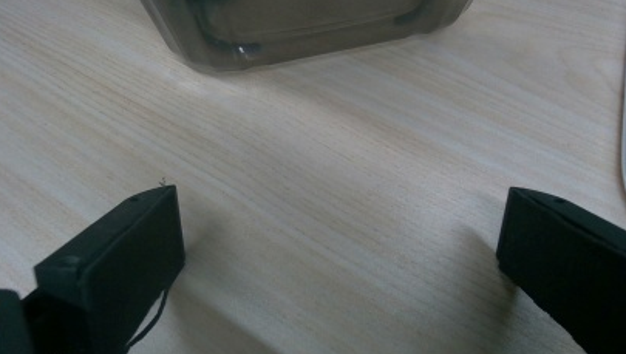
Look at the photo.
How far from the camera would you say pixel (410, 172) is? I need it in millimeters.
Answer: about 111 millimeters
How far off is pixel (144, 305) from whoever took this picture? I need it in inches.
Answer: about 2.7 inches
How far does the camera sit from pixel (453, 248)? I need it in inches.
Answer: about 3.9 inches
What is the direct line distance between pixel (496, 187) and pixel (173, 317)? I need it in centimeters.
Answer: about 10.5 centimeters
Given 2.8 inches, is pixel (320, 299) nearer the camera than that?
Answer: no
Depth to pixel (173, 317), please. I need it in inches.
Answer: about 3.6 inches
